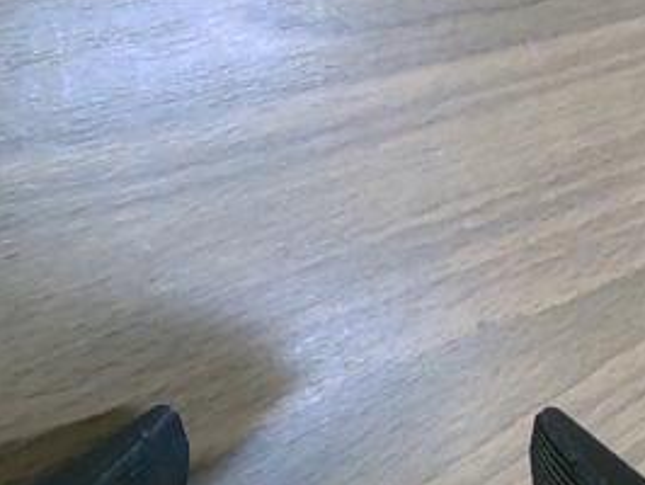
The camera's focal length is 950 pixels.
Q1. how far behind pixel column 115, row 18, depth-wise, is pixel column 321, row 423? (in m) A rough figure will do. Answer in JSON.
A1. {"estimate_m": 0.02}

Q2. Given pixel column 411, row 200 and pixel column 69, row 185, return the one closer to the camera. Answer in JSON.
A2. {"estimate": "pixel column 69, row 185"}

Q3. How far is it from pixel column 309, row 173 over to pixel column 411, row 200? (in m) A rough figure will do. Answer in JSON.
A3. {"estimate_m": 0.02}

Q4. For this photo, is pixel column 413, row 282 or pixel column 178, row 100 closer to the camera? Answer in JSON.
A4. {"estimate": "pixel column 178, row 100"}

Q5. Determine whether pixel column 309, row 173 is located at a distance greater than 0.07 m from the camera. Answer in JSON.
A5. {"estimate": true}

